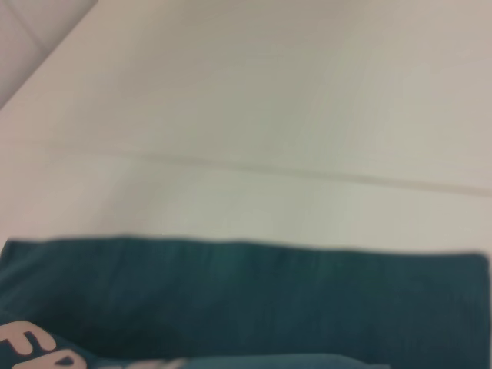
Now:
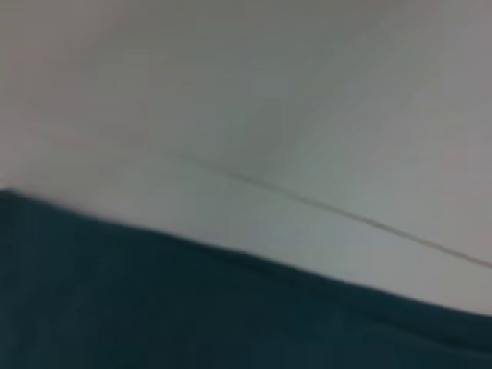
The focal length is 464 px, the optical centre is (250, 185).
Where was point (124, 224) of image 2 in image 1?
[158, 233]
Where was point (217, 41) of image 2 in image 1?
[210, 63]
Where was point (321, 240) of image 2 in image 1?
[314, 208]
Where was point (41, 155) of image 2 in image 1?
[87, 195]
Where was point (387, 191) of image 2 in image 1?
[365, 154]
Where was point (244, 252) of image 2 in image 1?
[253, 233]
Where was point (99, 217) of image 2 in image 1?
[138, 233]
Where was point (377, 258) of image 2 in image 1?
[361, 212]
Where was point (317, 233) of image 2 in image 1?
[310, 203]
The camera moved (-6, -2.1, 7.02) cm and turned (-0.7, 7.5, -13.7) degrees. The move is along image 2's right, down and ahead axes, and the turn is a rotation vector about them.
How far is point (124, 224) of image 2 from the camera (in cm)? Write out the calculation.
Match in image 1: (158, 233)
Lens distortion: small
Without the rotation = (158, 233) rotated by (0.7, -7.5, 13.7) degrees = (85, 198)
Parallax in x = 85 - 124 = -39 px
Pixels from centre = 85 - 250 = -165 px
Depth = (focal length * move right - pixels from centre * move ahead) / parallax = (464 * (-6) - (-165) * 7.02) / (-39) = (-2784 - (-1158.3)) / (-39) = -1625.7 / (-39) = 41.7 cm
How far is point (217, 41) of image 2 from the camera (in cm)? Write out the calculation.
Match in image 1: (210, 63)
Lens distortion: small
Without the rotation = (210, 63) rotated by (0.7, -7.5, 13.7) degrees = (180, 42)
Parallax in x = 180 - 217 = -37 px
Pixels from centre = 180 - 250 = -70 px
Depth = (focal length * move right - pixels from centre * move ahead) / parallax = (464 * (-6) - (-70) * 7.02) / (-37) = (-2784 - (-491.4)) / (-37) = -2292.6 / (-37) = 62.0 cm
